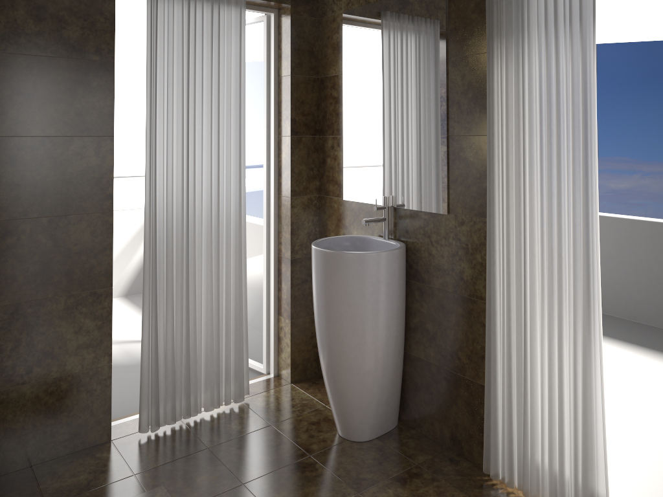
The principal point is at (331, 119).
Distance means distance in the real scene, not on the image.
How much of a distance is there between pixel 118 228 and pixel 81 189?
2.69m

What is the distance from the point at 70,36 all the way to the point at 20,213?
0.81 m

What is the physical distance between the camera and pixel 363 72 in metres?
3.05

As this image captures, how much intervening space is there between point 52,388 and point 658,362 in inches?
139

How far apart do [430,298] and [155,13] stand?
6.29 feet

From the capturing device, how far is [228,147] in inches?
117

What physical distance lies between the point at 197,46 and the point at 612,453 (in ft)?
9.10

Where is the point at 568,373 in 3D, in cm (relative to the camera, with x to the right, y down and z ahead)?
(87, 94, 207)

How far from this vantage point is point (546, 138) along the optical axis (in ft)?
7.03

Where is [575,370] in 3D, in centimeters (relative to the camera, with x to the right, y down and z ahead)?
(88, 91, 203)

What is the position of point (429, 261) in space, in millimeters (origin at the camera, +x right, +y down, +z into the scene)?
(466, 674, 2658)

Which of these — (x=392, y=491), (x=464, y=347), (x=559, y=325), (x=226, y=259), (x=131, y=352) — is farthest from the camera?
(x=131, y=352)

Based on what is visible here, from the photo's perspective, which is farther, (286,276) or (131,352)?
(131,352)

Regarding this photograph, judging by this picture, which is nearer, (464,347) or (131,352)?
(464,347)

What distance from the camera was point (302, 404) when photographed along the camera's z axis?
2.97 metres

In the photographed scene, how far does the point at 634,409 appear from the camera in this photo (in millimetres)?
2970

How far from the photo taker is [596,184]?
1994 mm

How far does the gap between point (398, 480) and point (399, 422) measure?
0.47 m

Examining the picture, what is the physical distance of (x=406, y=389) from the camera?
2.77 metres

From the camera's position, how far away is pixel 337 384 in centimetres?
257

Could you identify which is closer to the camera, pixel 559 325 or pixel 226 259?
pixel 559 325

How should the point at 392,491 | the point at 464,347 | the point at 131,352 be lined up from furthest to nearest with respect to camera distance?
1. the point at 131,352
2. the point at 464,347
3. the point at 392,491

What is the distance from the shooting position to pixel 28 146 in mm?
2446
